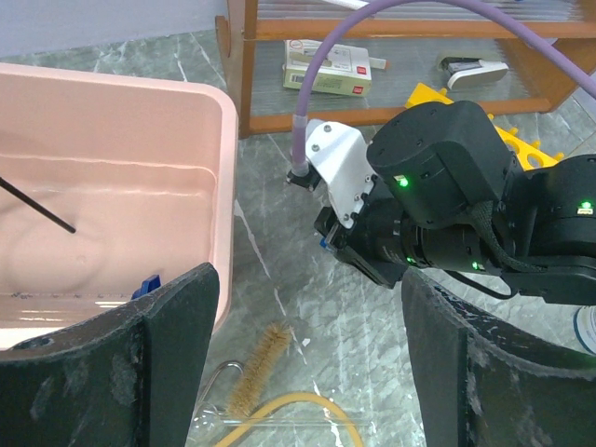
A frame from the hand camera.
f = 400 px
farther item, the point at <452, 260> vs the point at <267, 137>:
The point at <267, 137>.
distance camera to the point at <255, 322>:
408mm.
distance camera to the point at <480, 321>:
89mm.
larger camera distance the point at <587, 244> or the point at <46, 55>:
The point at <46, 55>.
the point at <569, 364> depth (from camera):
60mm.
